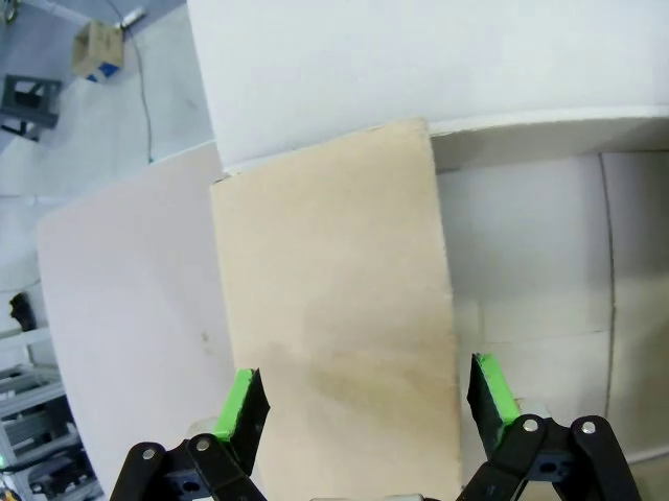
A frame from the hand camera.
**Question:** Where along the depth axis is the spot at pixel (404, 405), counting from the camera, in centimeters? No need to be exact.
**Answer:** 14

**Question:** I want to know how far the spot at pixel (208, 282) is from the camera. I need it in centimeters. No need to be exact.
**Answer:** 32

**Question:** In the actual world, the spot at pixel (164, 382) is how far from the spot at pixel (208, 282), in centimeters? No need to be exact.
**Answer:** 13

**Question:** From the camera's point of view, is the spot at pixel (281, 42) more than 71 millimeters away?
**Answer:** yes

